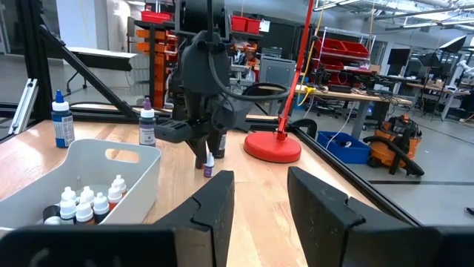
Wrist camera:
Relative to where the hand is now, is the cap near (x=101, y=203) left or right?
Left
How far does the arm still need to advance before the fingertips are even with the cap near (x=101, y=203)? Give it in millimetres.
148 mm
